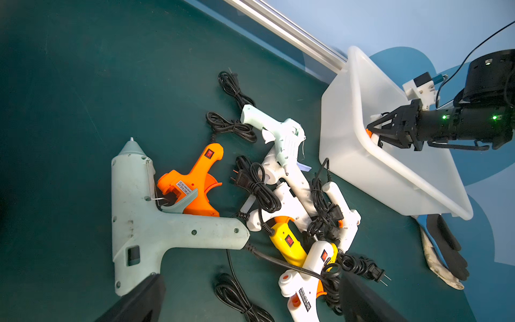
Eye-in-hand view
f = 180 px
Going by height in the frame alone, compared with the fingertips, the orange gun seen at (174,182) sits higher.
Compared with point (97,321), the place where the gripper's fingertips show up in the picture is higher.
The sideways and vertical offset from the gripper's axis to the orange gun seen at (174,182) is 10.1 cm left and 2.8 cm down.
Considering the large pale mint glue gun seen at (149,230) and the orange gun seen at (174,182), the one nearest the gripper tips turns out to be the large pale mint glue gun.
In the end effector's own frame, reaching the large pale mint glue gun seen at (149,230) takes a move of 10.6 cm left, 4.5 cm down and 7.4 cm forward.
